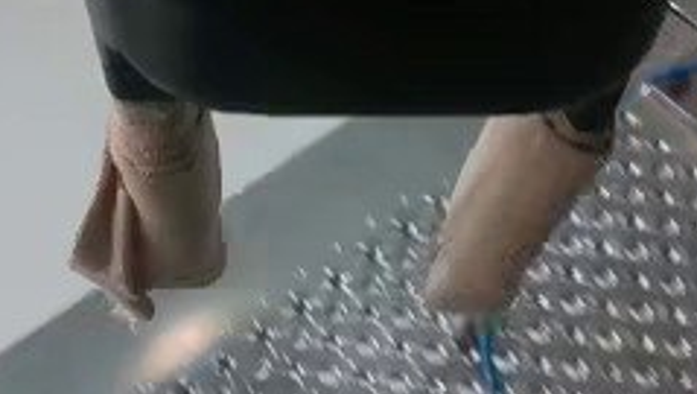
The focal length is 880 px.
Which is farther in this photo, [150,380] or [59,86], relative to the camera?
[59,86]

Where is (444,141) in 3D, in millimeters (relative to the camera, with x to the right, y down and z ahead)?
(45, -26, 418)

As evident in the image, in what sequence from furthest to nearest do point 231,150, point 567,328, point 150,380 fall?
point 231,150 > point 567,328 > point 150,380

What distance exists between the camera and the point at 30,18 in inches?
17.30

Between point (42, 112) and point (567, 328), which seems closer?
point (567, 328)

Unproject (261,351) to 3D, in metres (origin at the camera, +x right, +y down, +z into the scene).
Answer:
(-0.036, 0.064, 0.363)

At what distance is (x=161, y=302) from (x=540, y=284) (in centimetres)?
16.2

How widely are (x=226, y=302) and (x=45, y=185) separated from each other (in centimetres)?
10.1

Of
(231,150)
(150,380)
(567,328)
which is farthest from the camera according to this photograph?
(231,150)

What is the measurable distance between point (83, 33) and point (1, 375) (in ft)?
0.582

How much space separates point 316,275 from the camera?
14.98 inches

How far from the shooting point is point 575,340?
378mm

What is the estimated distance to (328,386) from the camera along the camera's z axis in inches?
14.10

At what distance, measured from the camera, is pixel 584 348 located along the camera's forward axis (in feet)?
1.228

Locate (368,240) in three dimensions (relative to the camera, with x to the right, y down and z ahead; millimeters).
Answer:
(9, 19, 391)

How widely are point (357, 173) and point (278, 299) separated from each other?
0.234 feet

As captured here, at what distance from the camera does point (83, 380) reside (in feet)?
1.153

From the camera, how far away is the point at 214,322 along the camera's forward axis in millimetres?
367

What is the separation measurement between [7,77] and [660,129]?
0.313m

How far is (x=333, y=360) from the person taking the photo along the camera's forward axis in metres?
0.364

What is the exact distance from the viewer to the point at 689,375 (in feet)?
1.220

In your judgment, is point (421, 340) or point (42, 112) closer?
point (421, 340)

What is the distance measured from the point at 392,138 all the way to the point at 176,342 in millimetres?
138
